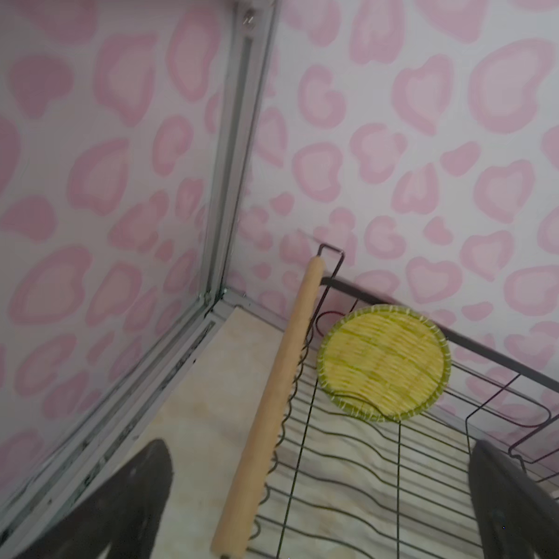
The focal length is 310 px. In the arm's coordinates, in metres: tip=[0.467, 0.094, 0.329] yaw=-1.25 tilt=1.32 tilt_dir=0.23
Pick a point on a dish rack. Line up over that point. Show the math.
Dish rack: pixel (357, 487)
Where the gripper would land: (238, 545)
Gap right in the image ≈ 0.171 m
Gap up in the image ≈ 0.093 m
Image right, in the arm's axes = (cos(yaw), sin(yaw)) = (cos(-1.25), sin(-1.25)) = (0.315, -0.949)
Image up, in the arm's axes = (-sin(yaw), cos(yaw)) = (0.949, 0.315)
Move = gap right · image right + gap up · image up = 0.171 · (0.315, -0.949) + 0.093 · (0.949, 0.315) = (0.142, -0.133) m
Goal = tip + move = (0.467, 0.094) + (0.142, -0.133) = (0.609, -0.039) m
Length of the move = √(0.142² + (-0.133)²) = 0.195 m
Already lined up (within 0.02 m)? 0.195 ≥ 0.02, so no
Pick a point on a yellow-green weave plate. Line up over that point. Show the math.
Yellow-green weave plate: pixel (385, 359)
Where the gripper would land: (238, 545)
Gap right in the image ≈ 0.183 m
Gap up in the image ≈ 0.212 m
Image right, in the arm's axes = (cos(yaw), sin(yaw)) = (cos(-1.25), sin(-1.25)) = (0.315, -0.949)
Image up, in the arm's axes = (-sin(yaw), cos(yaw)) = (0.949, 0.315)
Move = gap right · image right + gap up · image up = 0.183 · (0.315, -0.949) + 0.212 · (0.949, 0.315) = (0.259, -0.107) m
Goal = tip + move = (0.467, 0.094) + (0.259, -0.107) = (0.726, -0.013) m
Length of the move = √(0.259² + (-0.107)²) = 0.280 m
Already lined up (within 0.02 m)? 0.280 ≥ 0.02, so no
